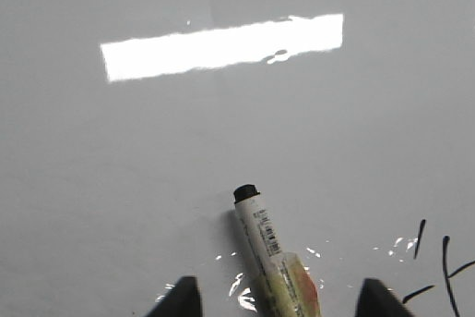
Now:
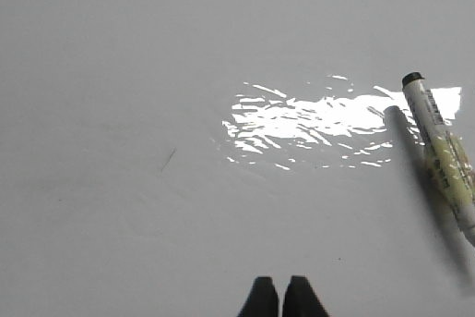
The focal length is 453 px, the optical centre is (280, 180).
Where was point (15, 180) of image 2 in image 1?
out of view
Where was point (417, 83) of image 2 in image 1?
[249, 203]
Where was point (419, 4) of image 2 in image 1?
[258, 66]
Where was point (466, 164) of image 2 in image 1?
[303, 297]
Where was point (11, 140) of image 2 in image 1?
out of view
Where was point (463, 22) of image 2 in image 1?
[309, 88]
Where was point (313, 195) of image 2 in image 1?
out of view
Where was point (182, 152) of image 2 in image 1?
out of view
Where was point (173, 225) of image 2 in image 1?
out of view
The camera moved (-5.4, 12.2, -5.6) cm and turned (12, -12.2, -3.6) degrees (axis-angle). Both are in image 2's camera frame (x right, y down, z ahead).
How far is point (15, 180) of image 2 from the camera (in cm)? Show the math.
In image 1: out of view, so can't triangulate
Depth ≈ 25.9 cm
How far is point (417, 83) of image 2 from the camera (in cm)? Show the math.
In image 1: (249, 203)
Lens distortion: small
With the camera's turn undone = (249, 203) rotated by (-12, 12.2, 3.6) degrees = (342, 302)
Parallax in y = 302 - 83 = 219 px
Pixels from centre = 302 - 180 = 122 px
Depth = (focal length · move down - pixels from centre · move ahead) / parallax = (453 · 12.2 - 122 · (-5.6)) / 219 = (5526.6 - (-683.2)) / 219 = 6209.8 / 219 = 28.4 cm
